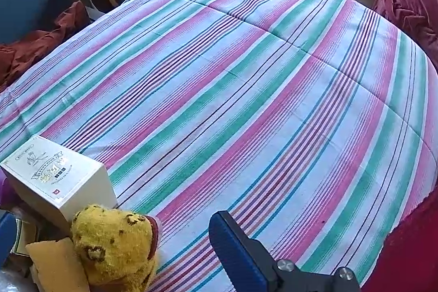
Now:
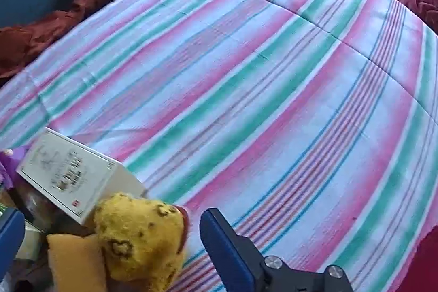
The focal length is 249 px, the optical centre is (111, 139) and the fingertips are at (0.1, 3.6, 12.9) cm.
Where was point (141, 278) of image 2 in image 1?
[116, 282]
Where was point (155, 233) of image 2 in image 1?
[125, 239]
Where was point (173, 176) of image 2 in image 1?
[146, 189]
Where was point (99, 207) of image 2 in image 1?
[75, 218]
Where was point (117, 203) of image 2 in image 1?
[91, 213]
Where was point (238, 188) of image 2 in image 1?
[207, 198]
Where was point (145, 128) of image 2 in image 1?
[119, 146]
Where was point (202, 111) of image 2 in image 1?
[173, 128]
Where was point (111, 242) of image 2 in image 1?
[86, 249]
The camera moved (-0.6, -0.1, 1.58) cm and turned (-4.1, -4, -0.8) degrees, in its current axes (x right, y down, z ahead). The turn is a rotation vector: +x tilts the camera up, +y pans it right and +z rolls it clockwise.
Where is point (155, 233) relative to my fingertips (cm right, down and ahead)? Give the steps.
Same point in image 1: (125, 239)
Lens distortion: too large to triangulate
Depth ~ 12.8 cm
Right of the camera ~ 2.4 cm
Down from the camera ~ 5.1 cm
Offset = (right, down, depth) - fingertips = (2.4, 5.1, 12.8) - (0.1, 3.6, 12.9) = (2.3, 1.5, -0.1) cm
Between the fingers? maybe
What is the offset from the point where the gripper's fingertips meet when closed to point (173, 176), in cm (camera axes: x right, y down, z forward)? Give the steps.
Same point in image 1: (146, 189)
Lens distortion: too large to triangulate
Depth ~ 20.2 cm
Right of the camera ~ 5.2 cm
Down from the camera ~ 3.1 cm
Offset = (right, down, depth) - fingertips = (5.2, 3.1, 20.2) - (0.1, 3.6, 12.9) = (5.1, -0.5, 7.3) cm
Between the fingers? no
